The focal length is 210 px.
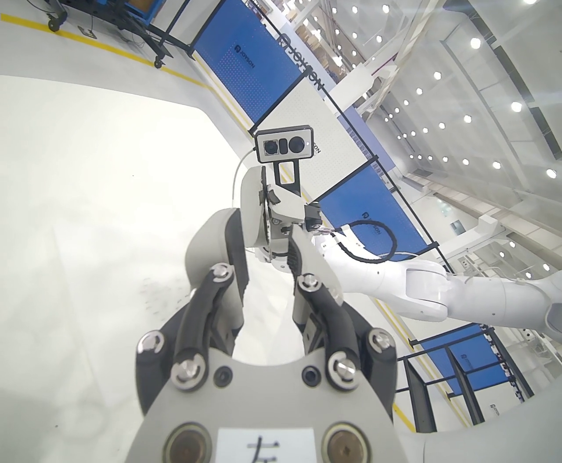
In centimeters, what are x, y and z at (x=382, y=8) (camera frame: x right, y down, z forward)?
(228.2, -467.7, 396.2)

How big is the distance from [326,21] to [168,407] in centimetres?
738.8

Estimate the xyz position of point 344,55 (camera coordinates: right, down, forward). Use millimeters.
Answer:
(1827, -4564, 5182)

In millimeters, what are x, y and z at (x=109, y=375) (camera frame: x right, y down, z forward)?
(-167, 146, 200)

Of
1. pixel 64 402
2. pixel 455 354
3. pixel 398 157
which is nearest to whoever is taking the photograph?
pixel 64 402

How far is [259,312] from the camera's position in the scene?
418mm

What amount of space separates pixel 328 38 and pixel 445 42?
279.4 centimetres

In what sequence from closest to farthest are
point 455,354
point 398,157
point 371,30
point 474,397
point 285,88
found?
point 474,397 → point 285,88 → point 455,354 → point 371,30 → point 398,157

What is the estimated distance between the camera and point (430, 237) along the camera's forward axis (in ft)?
9.637

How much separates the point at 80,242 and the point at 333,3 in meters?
7.278

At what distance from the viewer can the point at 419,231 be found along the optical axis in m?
3.005

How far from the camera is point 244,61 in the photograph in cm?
272.1

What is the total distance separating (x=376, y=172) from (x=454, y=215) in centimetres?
398.3

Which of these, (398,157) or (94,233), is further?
(398,157)

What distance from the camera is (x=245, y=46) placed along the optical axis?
264.8 centimetres

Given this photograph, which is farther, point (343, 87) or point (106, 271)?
point (343, 87)

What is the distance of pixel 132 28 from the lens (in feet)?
5.897

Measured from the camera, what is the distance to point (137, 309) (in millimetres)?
251

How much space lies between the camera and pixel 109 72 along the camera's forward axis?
148.3 centimetres

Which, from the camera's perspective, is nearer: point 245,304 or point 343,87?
point 245,304

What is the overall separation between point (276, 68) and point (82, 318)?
10.858ft

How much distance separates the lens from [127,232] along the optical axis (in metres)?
0.290

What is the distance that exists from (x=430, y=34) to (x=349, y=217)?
4.187 meters
